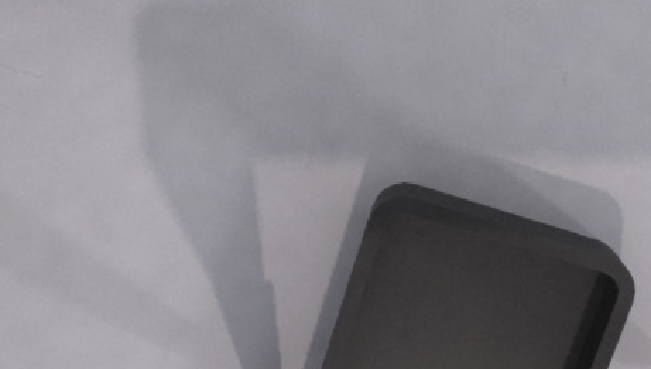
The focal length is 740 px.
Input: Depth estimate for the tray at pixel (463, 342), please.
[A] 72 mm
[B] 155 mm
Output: B
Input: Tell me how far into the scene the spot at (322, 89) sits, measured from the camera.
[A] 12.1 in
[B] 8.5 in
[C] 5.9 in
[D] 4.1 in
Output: C
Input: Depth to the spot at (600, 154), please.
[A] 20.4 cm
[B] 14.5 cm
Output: B
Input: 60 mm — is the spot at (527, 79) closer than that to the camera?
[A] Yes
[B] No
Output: B
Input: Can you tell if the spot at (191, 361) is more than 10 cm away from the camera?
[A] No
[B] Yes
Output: B
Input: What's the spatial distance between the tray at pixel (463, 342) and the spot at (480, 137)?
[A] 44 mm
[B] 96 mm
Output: A
